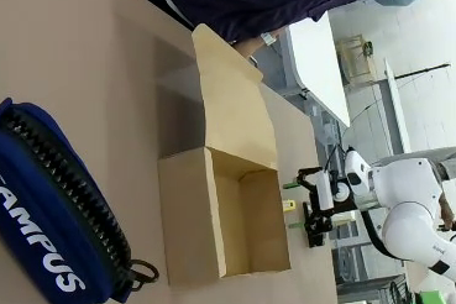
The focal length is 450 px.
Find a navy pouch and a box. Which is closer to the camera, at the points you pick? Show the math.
Navy pouch: at (17, 163), depth: about 31.4 cm
Box: at (199, 210), depth: about 59.0 cm
Compare the depths: 31.4 < 59.0
Closer: navy pouch
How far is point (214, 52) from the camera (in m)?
0.673
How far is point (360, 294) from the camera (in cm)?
276.4
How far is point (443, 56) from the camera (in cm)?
427.7
